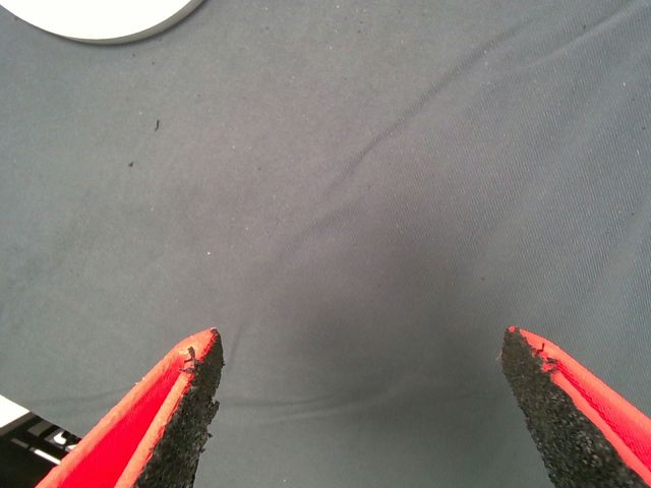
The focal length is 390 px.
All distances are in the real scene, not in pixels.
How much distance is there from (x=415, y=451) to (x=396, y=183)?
0.142m

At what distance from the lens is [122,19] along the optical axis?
167 millimetres

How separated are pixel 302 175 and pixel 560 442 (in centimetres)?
14.3

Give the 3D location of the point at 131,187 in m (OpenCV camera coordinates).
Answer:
(-0.094, -0.031, 0.186)

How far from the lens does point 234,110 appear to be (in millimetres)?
178

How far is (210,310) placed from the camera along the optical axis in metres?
0.198

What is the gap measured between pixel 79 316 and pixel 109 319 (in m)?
0.016

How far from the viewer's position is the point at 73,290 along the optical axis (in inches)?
7.80

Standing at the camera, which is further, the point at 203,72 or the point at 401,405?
the point at 401,405

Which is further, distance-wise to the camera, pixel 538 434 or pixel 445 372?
pixel 445 372

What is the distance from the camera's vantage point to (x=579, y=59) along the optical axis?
6.68 inches

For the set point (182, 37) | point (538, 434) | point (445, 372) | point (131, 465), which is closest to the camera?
point (131, 465)

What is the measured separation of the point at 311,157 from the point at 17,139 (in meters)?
0.140

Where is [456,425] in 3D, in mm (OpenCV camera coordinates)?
(67, 92, 205)

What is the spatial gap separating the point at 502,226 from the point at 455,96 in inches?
2.52

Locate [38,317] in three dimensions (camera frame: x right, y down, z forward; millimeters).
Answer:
(-151, 35, 202)

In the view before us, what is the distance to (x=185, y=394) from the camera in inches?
2.88

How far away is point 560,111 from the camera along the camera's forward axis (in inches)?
6.85

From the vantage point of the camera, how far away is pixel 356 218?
0.611 ft

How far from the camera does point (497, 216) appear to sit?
184mm

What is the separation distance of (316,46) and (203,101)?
0.056m

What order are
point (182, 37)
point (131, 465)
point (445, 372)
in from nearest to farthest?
1. point (131, 465)
2. point (182, 37)
3. point (445, 372)
